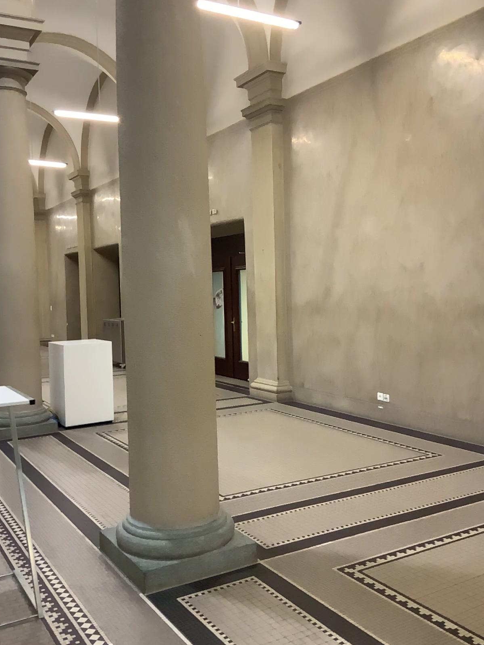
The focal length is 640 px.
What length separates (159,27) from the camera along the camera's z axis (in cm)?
357

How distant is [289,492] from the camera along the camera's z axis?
195 inches

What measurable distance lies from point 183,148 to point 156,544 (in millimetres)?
2226

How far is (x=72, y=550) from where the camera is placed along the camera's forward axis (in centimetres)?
401

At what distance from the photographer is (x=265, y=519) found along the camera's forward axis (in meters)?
4.40

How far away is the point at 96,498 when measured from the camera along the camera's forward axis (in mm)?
4820

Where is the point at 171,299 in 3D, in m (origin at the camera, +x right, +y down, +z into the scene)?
(-0.40, -0.13, 3.64)

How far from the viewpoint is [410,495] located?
16.0 ft

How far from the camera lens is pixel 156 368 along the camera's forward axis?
365 cm

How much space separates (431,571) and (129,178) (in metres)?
2.75

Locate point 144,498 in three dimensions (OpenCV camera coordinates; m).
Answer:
(-0.56, 1.01, 3.71)

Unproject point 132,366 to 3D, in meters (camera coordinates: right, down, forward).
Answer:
(-0.62, 0.25, 3.67)

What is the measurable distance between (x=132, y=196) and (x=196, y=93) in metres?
0.71

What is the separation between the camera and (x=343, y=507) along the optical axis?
4638 mm

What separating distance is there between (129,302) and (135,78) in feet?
4.09

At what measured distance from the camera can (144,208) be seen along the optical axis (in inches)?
141
